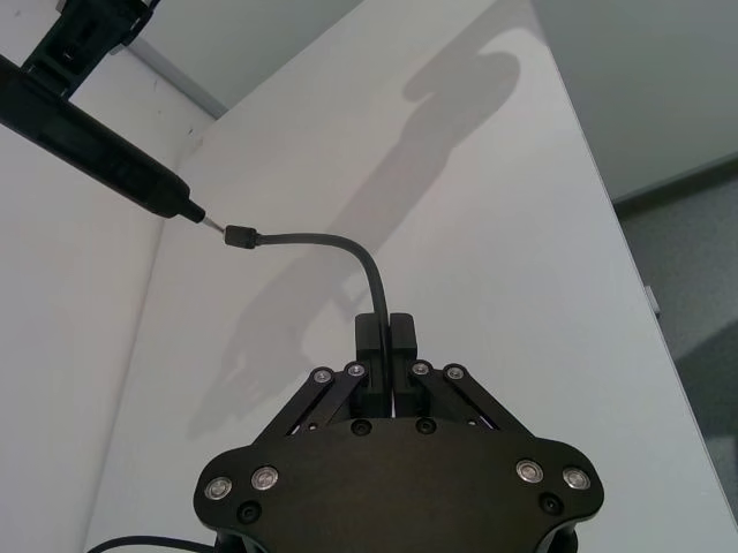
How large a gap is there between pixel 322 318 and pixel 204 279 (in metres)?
0.237

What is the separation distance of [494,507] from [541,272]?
210mm

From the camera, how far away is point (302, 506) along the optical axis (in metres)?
0.105

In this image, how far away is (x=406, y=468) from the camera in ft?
0.371

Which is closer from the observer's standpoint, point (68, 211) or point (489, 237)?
point (489, 237)

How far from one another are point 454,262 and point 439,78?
0.732 ft

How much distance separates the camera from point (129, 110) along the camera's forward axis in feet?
2.579

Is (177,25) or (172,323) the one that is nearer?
(172,323)

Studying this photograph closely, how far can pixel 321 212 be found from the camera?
1.532 ft

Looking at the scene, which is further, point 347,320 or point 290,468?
point 347,320

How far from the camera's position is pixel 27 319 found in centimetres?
50.0

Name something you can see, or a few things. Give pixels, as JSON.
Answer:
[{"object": "cable", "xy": [334, 244]}, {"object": "plug", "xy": [238, 237]}]

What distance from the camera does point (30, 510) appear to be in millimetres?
440

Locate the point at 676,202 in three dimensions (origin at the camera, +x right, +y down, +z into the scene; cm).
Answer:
(60.7, -15.0, 88.4)

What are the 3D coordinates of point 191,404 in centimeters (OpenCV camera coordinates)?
(-17.6, 12.7, 45.2)

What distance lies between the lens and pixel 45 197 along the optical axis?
0.572m

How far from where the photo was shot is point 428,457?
0.116m

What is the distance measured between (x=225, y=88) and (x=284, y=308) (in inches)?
25.96
